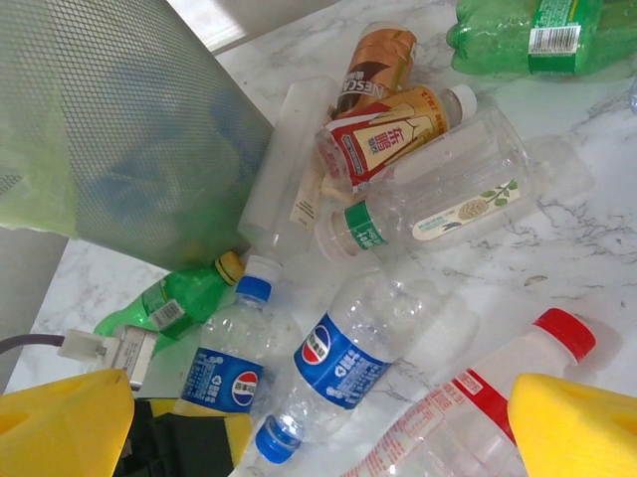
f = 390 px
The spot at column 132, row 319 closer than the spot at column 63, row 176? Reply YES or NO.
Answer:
NO
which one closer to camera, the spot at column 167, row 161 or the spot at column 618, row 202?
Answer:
the spot at column 618, row 202
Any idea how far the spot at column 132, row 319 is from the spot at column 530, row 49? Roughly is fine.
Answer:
Estimated: 41 centimeters.
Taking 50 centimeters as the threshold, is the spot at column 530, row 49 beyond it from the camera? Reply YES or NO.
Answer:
NO
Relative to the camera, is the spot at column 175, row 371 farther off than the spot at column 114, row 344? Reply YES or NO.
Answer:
YES
